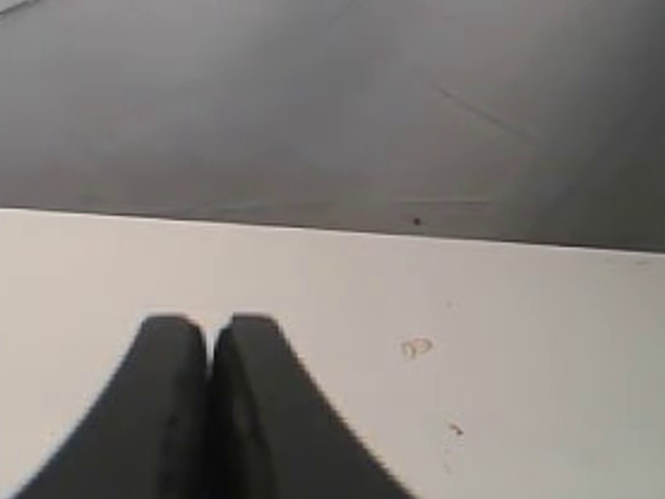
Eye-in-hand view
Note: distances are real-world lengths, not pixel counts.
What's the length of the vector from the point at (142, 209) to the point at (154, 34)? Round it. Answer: 15 centimeters
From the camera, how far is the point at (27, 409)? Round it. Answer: The point at (27, 409) sits about 53 centimeters away.
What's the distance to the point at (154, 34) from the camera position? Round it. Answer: Depth: 92 centimeters.
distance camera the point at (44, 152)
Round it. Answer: 96 centimeters or so.
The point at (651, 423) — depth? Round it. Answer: Looks like 56 centimeters.
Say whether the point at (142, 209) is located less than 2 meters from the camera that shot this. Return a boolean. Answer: true
